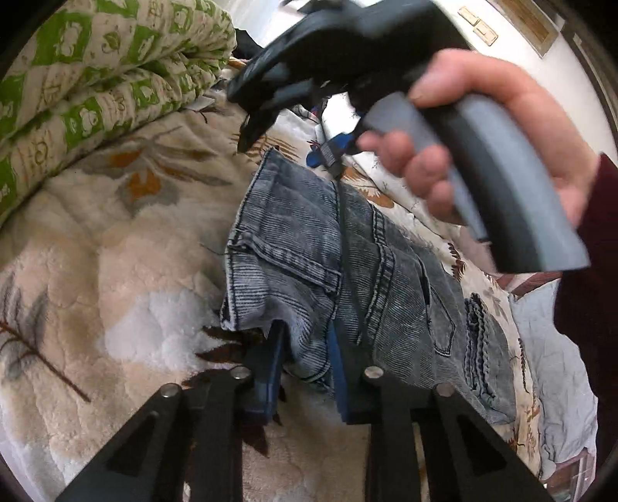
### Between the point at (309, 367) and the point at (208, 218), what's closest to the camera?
Going with the point at (309, 367).

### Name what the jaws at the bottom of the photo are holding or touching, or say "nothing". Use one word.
Jeans

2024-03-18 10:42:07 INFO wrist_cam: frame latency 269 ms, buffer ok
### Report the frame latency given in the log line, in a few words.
269 ms

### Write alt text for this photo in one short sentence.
Folded grey denim jeans lie on a leaf-patterned bed cover between gripper jaws, while a hand holds another gripper above.

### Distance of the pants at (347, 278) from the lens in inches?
Looks like 5.1 inches.

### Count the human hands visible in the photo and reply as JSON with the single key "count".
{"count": 1}

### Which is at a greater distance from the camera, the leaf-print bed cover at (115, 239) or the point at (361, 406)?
The leaf-print bed cover at (115, 239).

